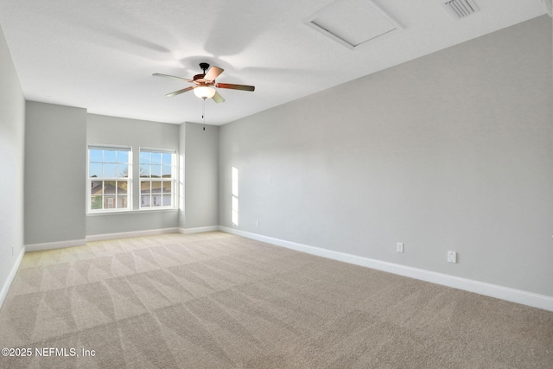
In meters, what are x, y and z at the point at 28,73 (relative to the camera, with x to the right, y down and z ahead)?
(-3.35, -1.51, 3.85)

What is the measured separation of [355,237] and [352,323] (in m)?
1.88

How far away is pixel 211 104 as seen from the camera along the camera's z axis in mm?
5387

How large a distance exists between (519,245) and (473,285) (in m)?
0.61

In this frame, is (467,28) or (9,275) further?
(9,275)

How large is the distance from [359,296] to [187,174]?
5.14 meters

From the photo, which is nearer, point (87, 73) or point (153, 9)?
point (153, 9)

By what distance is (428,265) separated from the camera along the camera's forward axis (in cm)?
344

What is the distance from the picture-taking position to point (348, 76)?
409cm

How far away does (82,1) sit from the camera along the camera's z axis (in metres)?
2.38

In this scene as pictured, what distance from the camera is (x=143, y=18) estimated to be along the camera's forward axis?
2.62 meters

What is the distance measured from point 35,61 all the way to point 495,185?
5.49 meters

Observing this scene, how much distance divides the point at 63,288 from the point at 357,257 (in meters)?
3.76

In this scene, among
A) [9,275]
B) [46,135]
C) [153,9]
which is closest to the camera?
[153,9]

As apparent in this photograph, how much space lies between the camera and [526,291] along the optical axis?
9.05 ft

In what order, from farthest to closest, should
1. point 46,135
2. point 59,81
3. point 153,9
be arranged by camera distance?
point 46,135
point 59,81
point 153,9

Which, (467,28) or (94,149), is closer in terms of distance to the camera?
(467,28)

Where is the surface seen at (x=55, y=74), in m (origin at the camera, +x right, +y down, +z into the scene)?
(-3.03, -1.51, 3.90)

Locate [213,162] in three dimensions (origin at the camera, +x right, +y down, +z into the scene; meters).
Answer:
(-1.61, -0.58, 7.32)

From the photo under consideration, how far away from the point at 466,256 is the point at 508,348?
119cm

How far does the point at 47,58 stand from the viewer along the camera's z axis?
11.2 ft

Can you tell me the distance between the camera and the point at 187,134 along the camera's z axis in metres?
6.91

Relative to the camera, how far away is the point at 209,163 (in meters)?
7.25
